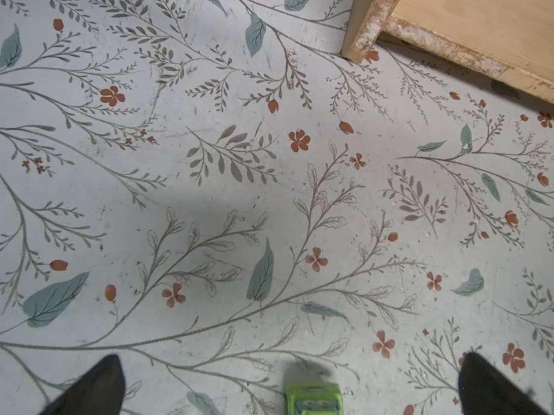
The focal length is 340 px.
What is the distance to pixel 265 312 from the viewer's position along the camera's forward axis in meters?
0.205

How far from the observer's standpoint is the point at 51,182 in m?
0.202

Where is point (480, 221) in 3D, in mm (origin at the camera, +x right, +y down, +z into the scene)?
(154, 9, 250)

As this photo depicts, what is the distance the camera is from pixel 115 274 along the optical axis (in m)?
0.196

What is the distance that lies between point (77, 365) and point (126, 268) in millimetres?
48

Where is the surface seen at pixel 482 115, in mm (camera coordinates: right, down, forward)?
(178, -75, 280)

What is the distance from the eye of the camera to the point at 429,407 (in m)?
0.207

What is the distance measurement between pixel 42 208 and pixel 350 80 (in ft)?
0.735

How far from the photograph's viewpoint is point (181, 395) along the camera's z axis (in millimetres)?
186

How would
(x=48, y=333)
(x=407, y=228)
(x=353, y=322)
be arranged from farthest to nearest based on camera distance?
(x=407, y=228), (x=353, y=322), (x=48, y=333)

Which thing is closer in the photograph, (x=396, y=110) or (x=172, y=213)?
(x=172, y=213)

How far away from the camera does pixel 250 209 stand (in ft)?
0.721

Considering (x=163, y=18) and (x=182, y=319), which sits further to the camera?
(x=163, y=18)

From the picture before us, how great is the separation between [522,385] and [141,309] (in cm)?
24.1

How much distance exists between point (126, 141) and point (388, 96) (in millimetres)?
198

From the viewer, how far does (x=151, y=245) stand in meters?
0.203

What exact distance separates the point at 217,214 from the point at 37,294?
10.0 centimetres

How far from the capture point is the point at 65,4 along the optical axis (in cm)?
23.6

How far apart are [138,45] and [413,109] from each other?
0.215 metres

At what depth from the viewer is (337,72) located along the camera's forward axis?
0.865 ft

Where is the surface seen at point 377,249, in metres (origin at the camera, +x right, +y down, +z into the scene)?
(0.069, 0.026, 0.229)

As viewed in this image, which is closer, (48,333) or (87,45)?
(48,333)

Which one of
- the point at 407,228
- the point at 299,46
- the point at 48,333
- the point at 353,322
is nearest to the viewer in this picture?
the point at 48,333
